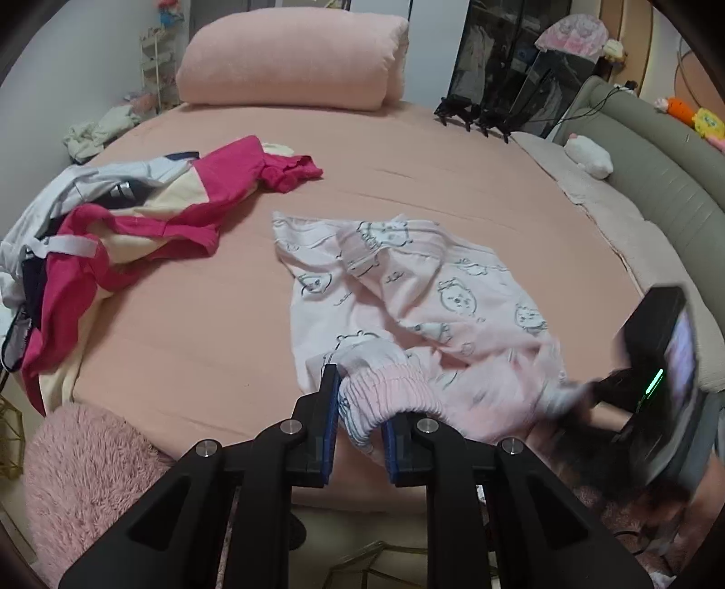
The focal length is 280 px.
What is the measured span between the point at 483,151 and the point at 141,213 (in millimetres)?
860

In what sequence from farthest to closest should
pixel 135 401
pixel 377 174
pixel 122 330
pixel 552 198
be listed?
pixel 552 198, pixel 377 174, pixel 122 330, pixel 135 401

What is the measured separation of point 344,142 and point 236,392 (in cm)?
55.5

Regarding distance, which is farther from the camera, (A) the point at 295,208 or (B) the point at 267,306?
(A) the point at 295,208

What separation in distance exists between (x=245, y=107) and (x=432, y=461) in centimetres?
104.9

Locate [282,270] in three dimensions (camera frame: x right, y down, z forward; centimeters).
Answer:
(-7.6, -2.9, 27.4)

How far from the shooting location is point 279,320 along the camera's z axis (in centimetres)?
23.5

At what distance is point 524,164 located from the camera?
724 millimetres

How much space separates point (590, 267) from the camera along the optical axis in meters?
0.392

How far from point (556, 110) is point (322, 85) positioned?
207.3 centimetres

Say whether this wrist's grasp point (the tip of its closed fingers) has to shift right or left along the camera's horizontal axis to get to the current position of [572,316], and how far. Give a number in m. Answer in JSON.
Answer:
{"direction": "right", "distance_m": 0.292}

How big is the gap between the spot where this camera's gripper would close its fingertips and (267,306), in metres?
0.141

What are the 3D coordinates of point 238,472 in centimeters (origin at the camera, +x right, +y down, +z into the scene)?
(-3.3, 4.7, 6.1)

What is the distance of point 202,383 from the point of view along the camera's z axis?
18.7cm

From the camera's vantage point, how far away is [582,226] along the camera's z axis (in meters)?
0.510

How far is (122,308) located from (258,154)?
0.280 meters

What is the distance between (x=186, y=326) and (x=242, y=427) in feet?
0.352

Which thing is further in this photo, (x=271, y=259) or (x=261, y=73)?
(x=261, y=73)

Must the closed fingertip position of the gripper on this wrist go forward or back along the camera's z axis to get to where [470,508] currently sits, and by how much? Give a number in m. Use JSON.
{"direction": "back", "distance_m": 0.085}

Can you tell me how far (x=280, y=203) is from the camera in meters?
0.354

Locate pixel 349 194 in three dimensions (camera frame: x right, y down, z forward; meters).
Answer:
(-0.012, -0.155, 0.393)

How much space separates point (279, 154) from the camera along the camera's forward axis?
0.460 m

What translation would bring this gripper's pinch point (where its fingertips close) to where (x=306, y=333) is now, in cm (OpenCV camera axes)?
(-4.3, -0.6, 9.9)

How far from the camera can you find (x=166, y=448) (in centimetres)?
14.7

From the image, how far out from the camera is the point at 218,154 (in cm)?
32.4

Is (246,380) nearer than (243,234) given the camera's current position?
Yes

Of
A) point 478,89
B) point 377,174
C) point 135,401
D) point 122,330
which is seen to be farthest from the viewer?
point 478,89
